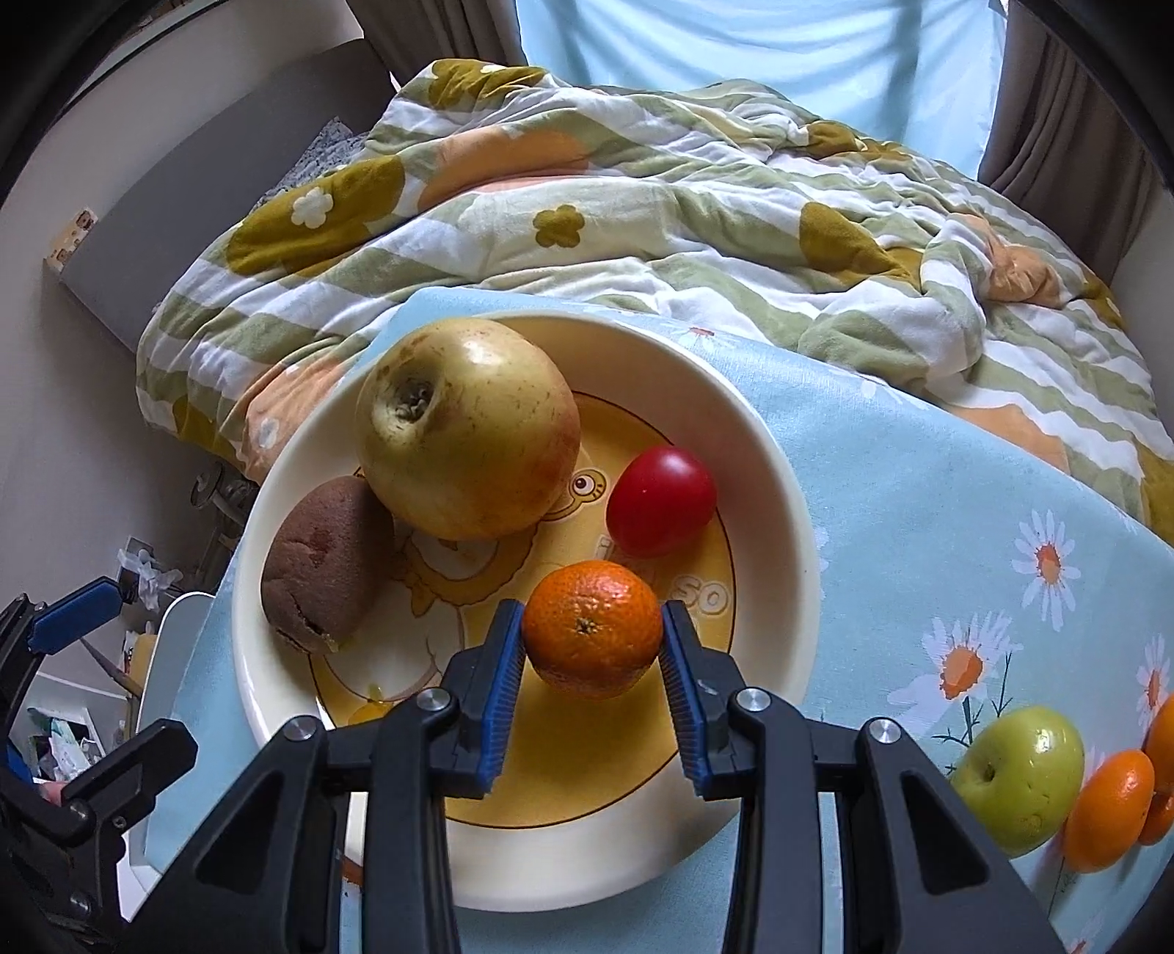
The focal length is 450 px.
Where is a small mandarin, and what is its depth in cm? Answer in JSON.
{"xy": [591, 626], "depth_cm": 10.2}
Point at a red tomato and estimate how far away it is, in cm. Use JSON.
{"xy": [659, 500], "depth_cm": 12.8}
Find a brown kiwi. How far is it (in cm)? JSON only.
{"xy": [325, 565], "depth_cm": 12.5}
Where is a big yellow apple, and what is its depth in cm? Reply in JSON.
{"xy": [465, 425], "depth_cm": 10.9}
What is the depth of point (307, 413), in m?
0.475
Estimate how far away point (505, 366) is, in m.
0.115
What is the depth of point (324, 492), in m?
0.139
